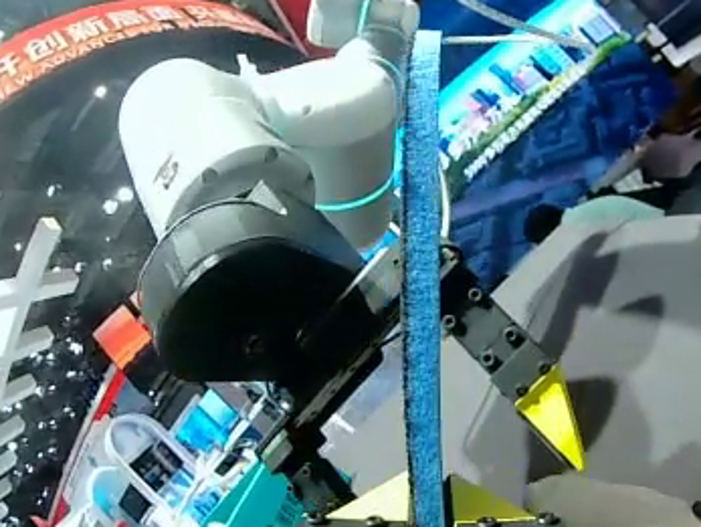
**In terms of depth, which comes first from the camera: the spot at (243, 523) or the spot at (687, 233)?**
spot at (687, 233)

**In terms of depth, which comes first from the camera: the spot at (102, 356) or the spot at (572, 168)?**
spot at (572, 168)

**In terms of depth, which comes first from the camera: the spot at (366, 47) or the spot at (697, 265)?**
spot at (697, 265)

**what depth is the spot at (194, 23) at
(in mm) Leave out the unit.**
4227

